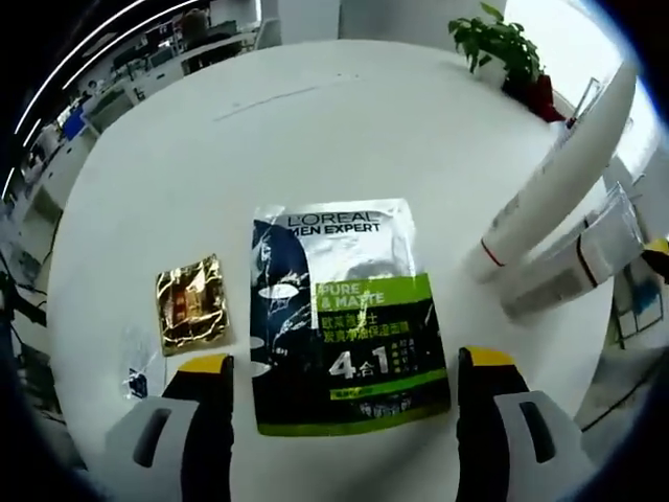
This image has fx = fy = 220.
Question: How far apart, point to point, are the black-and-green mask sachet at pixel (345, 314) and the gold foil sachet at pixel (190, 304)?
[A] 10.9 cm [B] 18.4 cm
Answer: A

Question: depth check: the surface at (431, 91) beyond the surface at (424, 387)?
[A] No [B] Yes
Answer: B

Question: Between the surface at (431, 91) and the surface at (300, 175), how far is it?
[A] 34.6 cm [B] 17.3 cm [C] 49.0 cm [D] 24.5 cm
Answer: A

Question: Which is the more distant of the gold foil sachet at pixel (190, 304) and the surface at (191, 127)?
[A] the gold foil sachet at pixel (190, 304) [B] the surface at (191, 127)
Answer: B

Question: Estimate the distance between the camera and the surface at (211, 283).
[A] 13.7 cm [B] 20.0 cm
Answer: A

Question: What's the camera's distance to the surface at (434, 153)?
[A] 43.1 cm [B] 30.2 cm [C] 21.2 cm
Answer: C

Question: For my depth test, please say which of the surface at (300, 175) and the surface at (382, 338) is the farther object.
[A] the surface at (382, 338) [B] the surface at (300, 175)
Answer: B

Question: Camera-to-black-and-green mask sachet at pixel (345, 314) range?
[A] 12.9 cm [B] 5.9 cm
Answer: A

